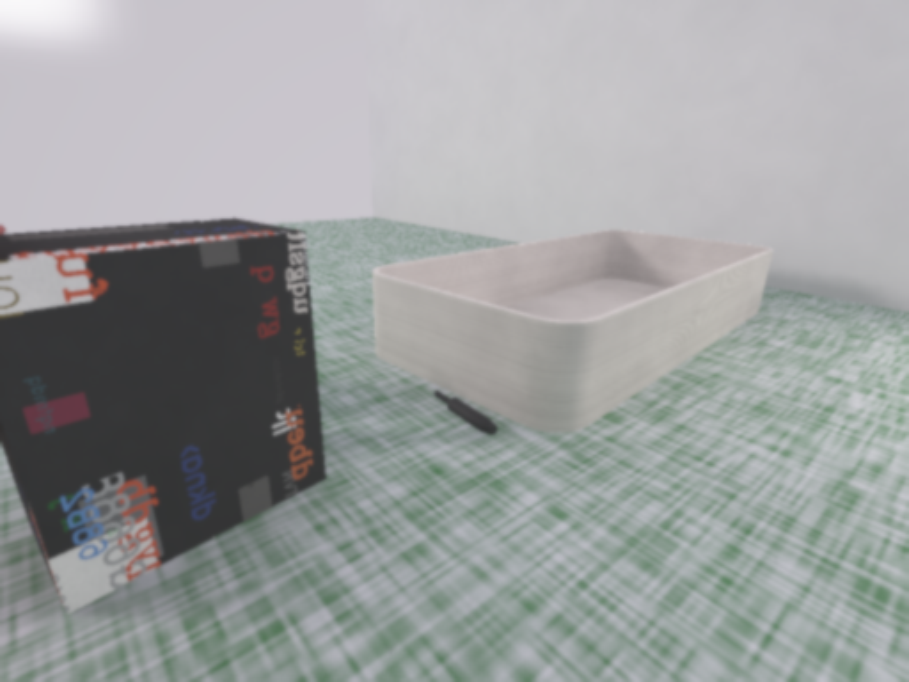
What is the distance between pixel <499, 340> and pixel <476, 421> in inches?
Approximately 1.9in.
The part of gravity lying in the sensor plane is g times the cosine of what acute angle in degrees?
Approximately 20°.
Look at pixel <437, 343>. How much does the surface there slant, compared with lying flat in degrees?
Approximately 90°.
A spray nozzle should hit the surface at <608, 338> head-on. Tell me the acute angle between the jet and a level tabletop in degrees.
Approximately 0°.
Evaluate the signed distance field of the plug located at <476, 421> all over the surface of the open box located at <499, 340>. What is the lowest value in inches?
Approximately 0.5in.
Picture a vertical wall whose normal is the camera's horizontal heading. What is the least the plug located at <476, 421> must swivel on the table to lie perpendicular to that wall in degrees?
Approximately 37°.
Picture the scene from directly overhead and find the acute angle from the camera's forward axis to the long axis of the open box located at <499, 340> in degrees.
Approximately 45°.
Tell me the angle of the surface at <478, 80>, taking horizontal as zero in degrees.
Approximately 90°.
